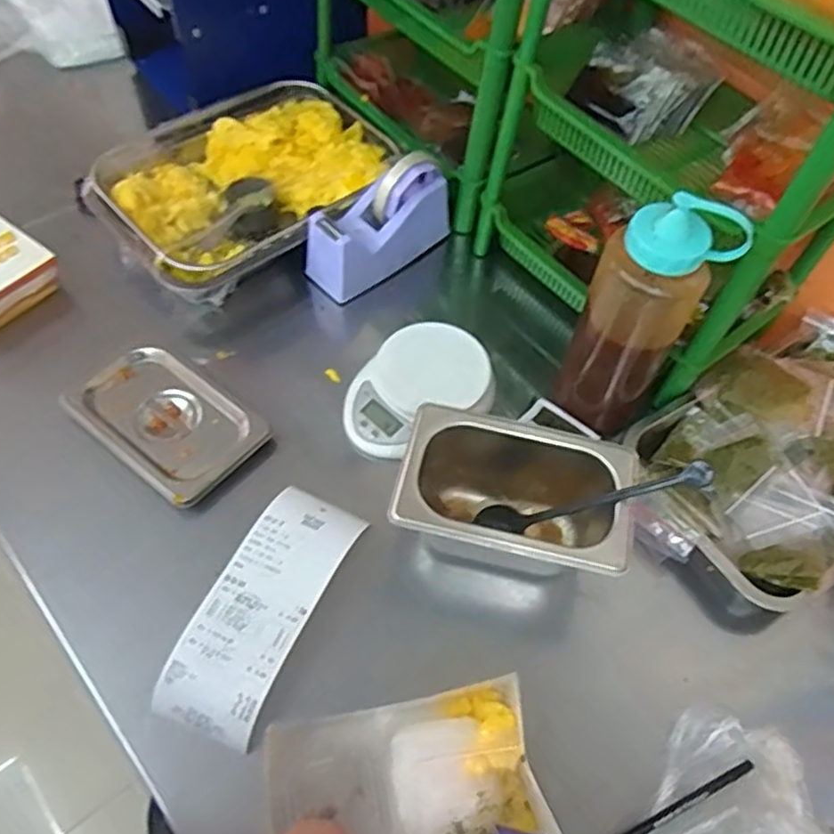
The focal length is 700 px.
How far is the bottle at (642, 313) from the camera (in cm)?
58.0
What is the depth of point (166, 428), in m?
0.61
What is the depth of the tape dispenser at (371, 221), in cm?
72.0
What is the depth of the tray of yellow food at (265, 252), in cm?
76.0
